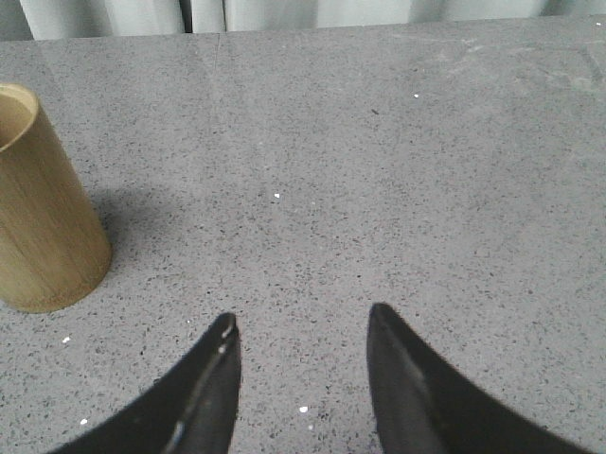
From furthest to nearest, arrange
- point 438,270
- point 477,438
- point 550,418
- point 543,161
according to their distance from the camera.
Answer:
point 543,161
point 438,270
point 550,418
point 477,438

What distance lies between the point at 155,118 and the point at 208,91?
0.225ft

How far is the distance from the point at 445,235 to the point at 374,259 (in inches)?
2.42

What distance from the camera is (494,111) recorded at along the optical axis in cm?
47.4

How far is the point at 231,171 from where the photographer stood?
417 millimetres

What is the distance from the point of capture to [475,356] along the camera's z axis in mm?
295

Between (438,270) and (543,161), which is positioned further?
(543,161)

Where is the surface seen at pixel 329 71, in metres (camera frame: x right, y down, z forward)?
(0.033, -0.164, 0.531)

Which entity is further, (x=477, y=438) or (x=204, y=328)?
(x=204, y=328)

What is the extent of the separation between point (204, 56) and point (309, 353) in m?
0.40

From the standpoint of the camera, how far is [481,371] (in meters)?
0.29

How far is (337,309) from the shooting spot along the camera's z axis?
12.54 inches

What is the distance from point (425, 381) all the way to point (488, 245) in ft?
1.00

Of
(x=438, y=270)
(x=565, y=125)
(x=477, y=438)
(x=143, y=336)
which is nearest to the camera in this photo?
(x=477, y=438)

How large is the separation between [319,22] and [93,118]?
12.93 inches

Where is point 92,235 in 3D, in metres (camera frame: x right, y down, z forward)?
(-0.140, 0.013, 0.317)

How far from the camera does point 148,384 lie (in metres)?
0.28

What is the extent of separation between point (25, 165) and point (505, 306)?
30.6cm

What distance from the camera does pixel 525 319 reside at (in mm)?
312

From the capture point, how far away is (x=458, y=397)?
0.07 meters

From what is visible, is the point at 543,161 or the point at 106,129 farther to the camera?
the point at 106,129

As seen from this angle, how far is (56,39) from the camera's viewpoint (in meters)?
0.59

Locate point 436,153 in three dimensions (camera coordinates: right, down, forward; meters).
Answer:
(0.125, -0.057, 0.430)
